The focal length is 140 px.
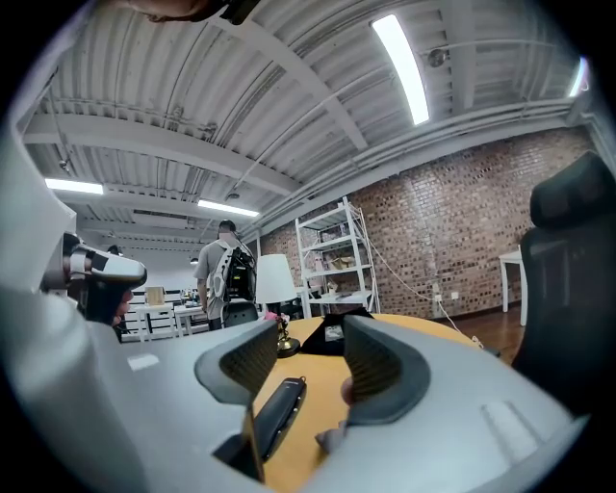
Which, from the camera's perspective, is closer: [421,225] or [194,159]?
[194,159]

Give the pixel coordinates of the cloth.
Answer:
[327,438]

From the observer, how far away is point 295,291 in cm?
54.1

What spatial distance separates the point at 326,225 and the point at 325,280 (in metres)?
1.15

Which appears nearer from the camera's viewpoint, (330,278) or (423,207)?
(423,207)

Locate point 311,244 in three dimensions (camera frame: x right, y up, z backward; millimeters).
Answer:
(44, 102, -3313)

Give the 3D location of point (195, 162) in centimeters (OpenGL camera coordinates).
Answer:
(-161.0, 122.5, -155.3)

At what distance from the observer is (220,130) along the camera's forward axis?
148.9 cm

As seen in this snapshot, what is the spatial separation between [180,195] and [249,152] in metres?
2.17

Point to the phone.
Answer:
(278, 409)

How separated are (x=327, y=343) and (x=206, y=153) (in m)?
2.56

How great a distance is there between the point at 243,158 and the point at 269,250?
9.296ft

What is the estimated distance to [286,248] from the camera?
3.93 metres

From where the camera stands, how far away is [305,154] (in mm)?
2316

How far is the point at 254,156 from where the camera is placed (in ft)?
7.11

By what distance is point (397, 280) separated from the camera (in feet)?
6.98

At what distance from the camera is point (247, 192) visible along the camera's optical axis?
314.7cm

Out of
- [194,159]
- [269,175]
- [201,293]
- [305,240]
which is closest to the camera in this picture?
[201,293]

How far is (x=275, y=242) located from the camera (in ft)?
13.91
